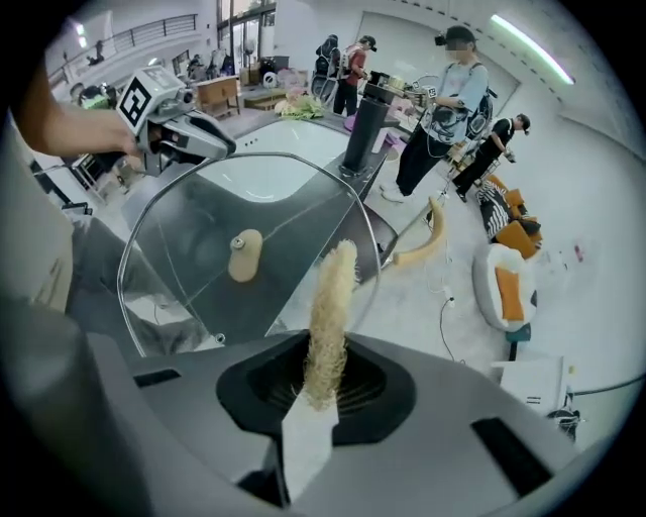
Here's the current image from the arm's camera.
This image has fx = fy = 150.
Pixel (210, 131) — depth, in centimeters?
Estimated at 15.8 cm.
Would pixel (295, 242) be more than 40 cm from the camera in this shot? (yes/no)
No
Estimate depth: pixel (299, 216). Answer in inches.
The camera is 9.3 in from pixel (299, 216).
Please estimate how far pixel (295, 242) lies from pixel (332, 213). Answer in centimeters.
They're about 8.4 cm apart.
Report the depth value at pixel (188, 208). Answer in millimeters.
I'd say 217 mm.
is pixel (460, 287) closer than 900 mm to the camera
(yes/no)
No
